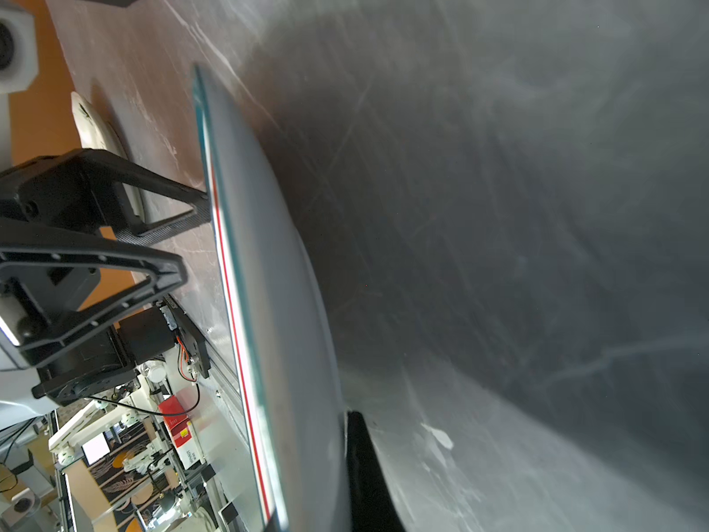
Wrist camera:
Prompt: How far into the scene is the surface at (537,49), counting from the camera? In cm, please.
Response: Close to 6.6 cm.

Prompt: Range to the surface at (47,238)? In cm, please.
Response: The surface at (47,238) sits about 11.8 cm away.

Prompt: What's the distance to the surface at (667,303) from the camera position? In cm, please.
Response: I'd say 6.7 cm.

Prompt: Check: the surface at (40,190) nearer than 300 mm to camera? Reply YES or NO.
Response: YES

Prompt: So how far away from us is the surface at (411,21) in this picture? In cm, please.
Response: The depth is 8.0 cm.

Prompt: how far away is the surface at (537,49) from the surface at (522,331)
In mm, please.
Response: They're about 66 mm apart.

